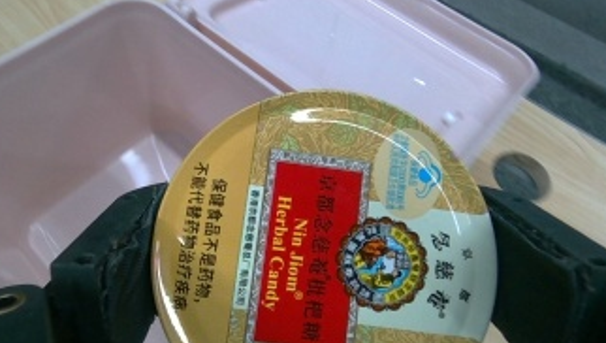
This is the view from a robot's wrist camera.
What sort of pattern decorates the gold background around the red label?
A swirling, leafy pattern
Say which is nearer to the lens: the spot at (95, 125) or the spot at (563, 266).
The spot at (563, 266)
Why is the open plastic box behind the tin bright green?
The open plastic box isn't green; it's pale pink.
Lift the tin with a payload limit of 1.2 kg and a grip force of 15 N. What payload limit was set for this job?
The payload limit was set to 1.2 kg.
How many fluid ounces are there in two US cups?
There are 16 US fluid ounces in two US cups.
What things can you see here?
I can see a round herbal candy tin held between dark gripper fingers, an open pale pink container with its lid, and a light wood-look surface with a round hole.
